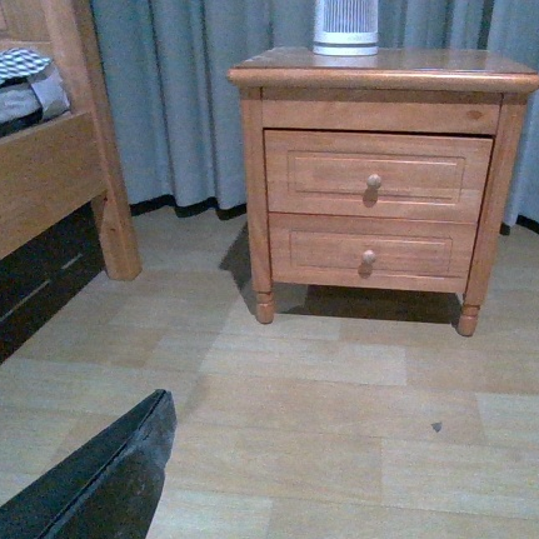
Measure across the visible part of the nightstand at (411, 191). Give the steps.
Actual size ≈ 42.1 cm
Edge pixels: (247, 189), (506, 193)
Size in pixels = sqrt((506 - 247)^2 + (193 - 189)^2) = 259 px
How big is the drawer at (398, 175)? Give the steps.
Actual size ≈ 35.3 cm
Edge pixels: (267, 169), (484, 180)
Size in pixels = sqrt((484 - 267)^2 + (180 - 169)^2) = 217 px
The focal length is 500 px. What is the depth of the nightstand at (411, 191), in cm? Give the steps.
Depth = focal length * actual size / size in pixels = 500 * 42.1 / 259 = 81.3 cm
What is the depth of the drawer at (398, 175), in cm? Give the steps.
Depth = focal length * actual size / size in pixels = 500 * 35.3 / 217 = 81.3 cm
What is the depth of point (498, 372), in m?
0.893
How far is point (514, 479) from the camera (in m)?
0.684
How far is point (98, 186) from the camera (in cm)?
97.9
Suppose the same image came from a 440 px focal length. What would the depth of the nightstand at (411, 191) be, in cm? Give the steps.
Depth = focal length * actual size / size in pixels = 440 * 42.1 / 259 = 71.5 cm
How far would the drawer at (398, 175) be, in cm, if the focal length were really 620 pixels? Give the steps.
Depth = focal length * actual size / size in pixels = 620 * 35.3 / 217 = 100.9 cm
